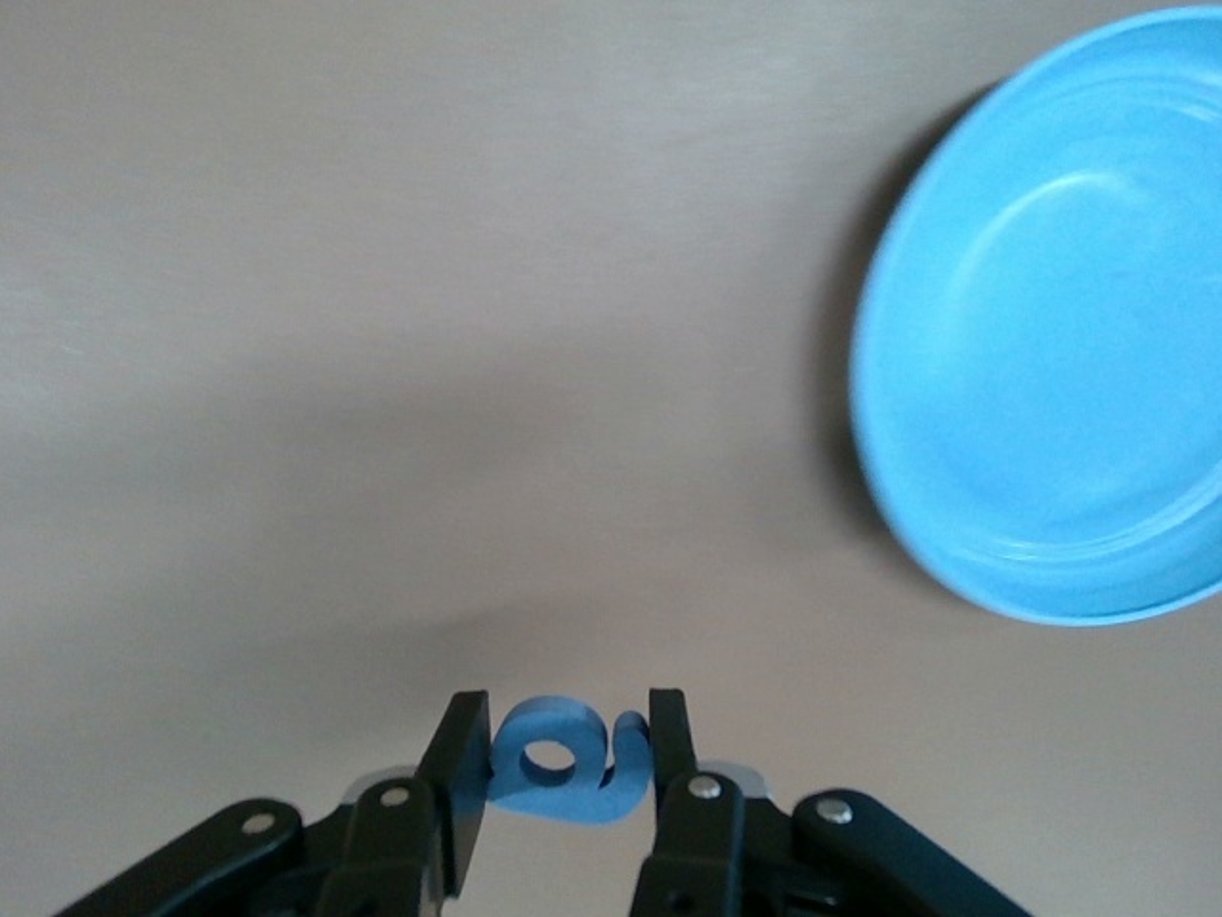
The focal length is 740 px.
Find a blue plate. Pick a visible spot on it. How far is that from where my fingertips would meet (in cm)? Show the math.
Where the fingertips would meet: pixel (566, 730), depth ≈ 16.4 cm
Blue plate: pixel (1037, 335), depth ≈ 25.8 cm
Forward = object depth − fingertip depth = 25.8 − 16.4 = 9.4 cm
Right of the fingertips ≈ 15.9 cm
Down from the fingertips ≈ -10.4 cm
Total distance = √(forward² + right² + down²) = √(9.4² + 15.9² + (-10.4)²) = 21.2 cm
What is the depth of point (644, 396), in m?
0.251
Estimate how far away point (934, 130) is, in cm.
23.9
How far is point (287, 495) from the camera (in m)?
0.245
